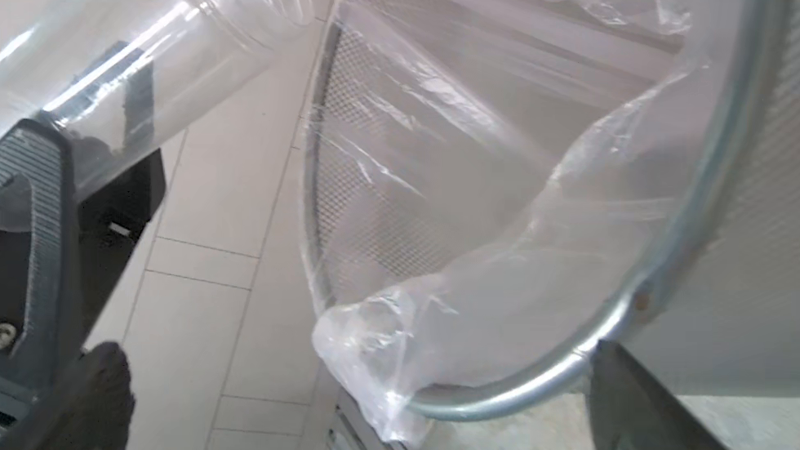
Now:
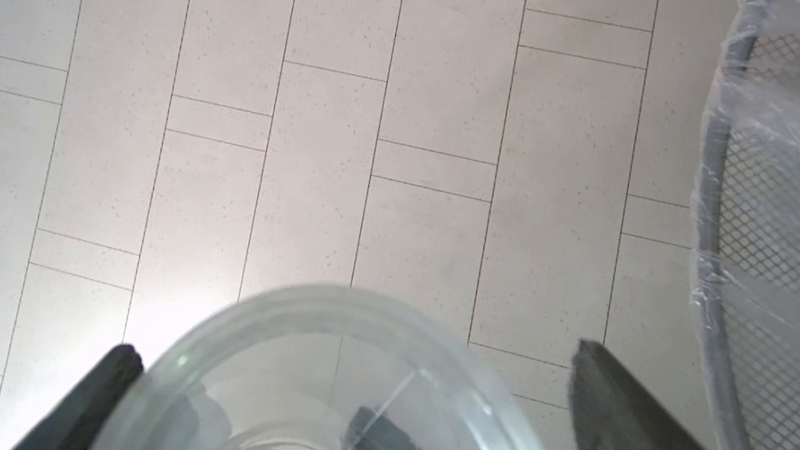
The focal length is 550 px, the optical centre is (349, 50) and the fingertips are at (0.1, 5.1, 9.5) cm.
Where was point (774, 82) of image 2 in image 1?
[367, 2]
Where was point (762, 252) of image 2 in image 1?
[346, 106]
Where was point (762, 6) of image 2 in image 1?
out of view
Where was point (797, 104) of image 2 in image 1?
[376, 16]
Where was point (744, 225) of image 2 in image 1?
[339, 90]
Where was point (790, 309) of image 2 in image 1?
[352, 135]
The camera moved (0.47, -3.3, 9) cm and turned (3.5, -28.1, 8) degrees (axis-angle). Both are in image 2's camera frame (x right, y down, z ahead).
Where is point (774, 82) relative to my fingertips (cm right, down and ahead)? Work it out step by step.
In image 1: (367, 2)
Lens distortion: small
With the camera's turn undone = (367, 2) rotated by (-3.5, 28.1, -8) degrees = (659, 8)
Parallax in x = 659 − 774 = -115 px
Pixels from centre = 659 − 349 = 310 px
Depth = (focal length × move right − pixels from centre × move ahead) ÷ parallax = (550 × 0.47 − 310 × 9) ÷ (-115) = (258.5 − 2790) ÷ (-115) = -2531.5 ÷ (-115) = 22.0 cm
Right of the camera ≈ 17.1 cm
Down from the camera ≈ 1.1 cm
Offset = (right, down, depth) − fingertips = (17.1, 1.1, 22.0) − (0.1, 5.1, 9.5) = (17.0, -4.0, 12.5) cm
Would closing now pinch that exact spot? no
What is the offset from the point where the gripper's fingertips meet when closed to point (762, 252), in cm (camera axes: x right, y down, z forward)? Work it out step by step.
In image 1: (346, 106)
Lens distortion: small
With the camera's turn undone = (346, 106) rotated by (-3.5, 28.1, -8) degrees = (652, 130)
Parallax in y = 130 − 252 = -122 px
Pixels from centre = 130 − 50 = 80 px
Depth = (focal length × move down − pixels from centre × move ahead) ÷ parallax = (550 × (-3.3) − 80 × 9) ÷ (-122) = (-1815 − 720) ÷ (-122) = -2535 ÷ (-122) = 20.8 cm
Right of the camera ≈ 15.7 cm
Down from the camera ≈ 7.1 cm
Offset = (right, down, depth) − fingertips = (15.7, 7.1, 20.8) − (0.1, 5.1, 9.5) = (15.6, 2.0, 11.3) cm
Would closing now pinch that exact spot? no
